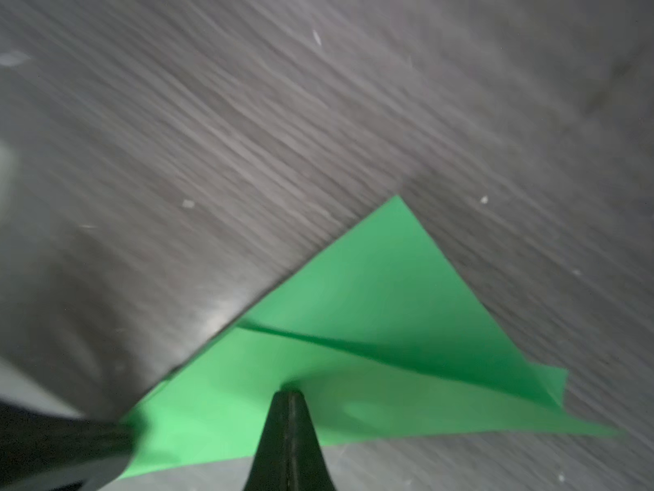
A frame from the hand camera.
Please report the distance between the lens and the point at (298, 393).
8.8 centimeters
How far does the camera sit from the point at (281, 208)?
9.0 centimeters
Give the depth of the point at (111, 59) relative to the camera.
8.3 centimeters
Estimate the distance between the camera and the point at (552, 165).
8.5 centimeters
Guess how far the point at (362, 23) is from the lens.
8.1 centimeters
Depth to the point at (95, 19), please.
8.2 centimeters
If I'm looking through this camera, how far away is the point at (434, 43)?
8.1 centimeters
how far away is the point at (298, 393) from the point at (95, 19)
13.2 centimeters
